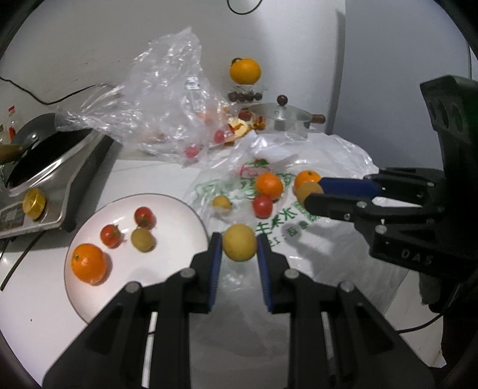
Flicking between left and right images of a stereo camera here, which would appear to jump less: the orange @ (269, 185) or the yellow-green fruit @ (239, 243)?
Answer:
The orange
If detections are sorted by top-left-origin y in ascending order, which comes first, the orange @ (269, 185) or the metal lid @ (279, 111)?
Answer:
The metal lid
To make the yellow-green fruit @ (239, 243) as far from the camera as the metal lid, which way would the yellow-green fruit @ (239, 243) need to move, toward the camera or away from the camera?
Answer:
Away from the camera
If a printer prints this photo starting from its bottom edge, which of the yellow-green fruit @ (239, 243) or the metal lid gets printed first?
Answer:
The yellow-green fruit
